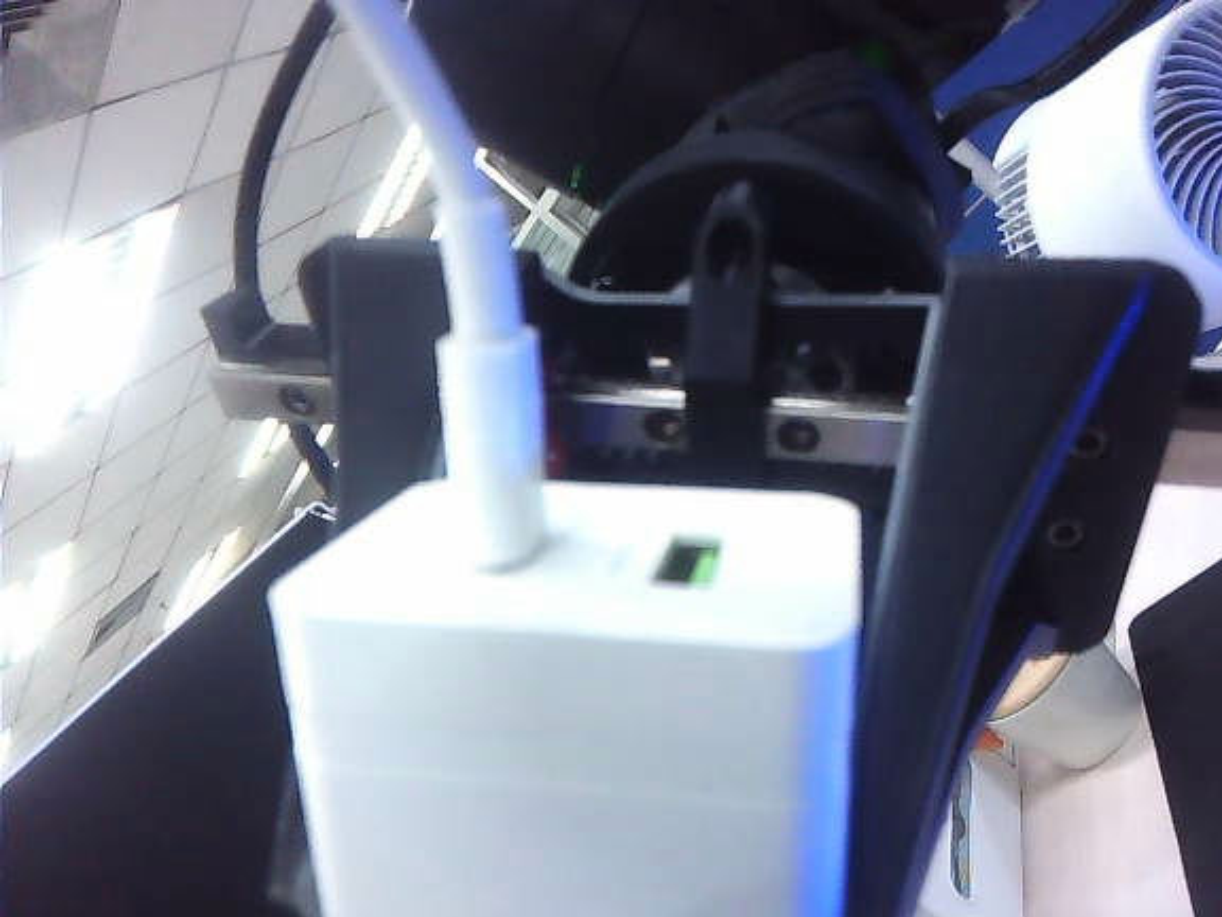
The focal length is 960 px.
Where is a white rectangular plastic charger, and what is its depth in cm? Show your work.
Position in the image: (573, 763)
Endpoints: (295, 750), (847, 750)
Apparent size = 847 - 295 = 552 px
Actual size: about 4.2 cm
Distance = focal length * actual size / apparent size = 960 * 4.2 / 552 = 7.3 cm
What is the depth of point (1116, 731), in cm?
63.7
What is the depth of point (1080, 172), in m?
0.599
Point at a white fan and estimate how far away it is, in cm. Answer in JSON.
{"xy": [1199, 153], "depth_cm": 57.0}
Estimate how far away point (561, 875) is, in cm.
7.5
